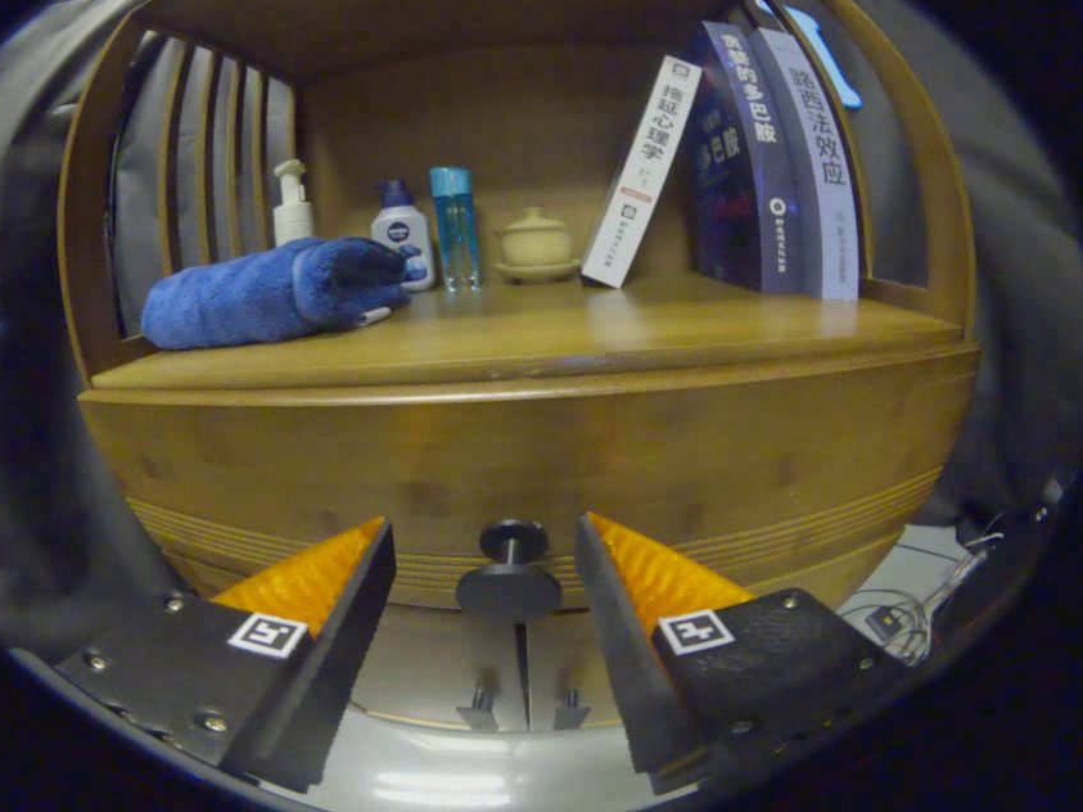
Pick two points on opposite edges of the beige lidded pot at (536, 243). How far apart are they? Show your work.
Real size ≈ 6.9 cm
Opposite edges: (499, 245), (572, 245)
Size in pixels = 572 - 499 = 73 px
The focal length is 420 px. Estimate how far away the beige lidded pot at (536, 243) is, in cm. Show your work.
Distance from the camera = focal length × real size / size in pixels = 420 × 6.9 / 73 = 39.7 cm
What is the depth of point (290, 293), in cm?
20.8
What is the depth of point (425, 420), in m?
0.146
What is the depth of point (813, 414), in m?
0.133
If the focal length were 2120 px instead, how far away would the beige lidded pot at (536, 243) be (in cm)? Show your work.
Distance from the camera = focal length × real size / size in pixels = 2120 × 6.9 / 73 = 200.4 cm
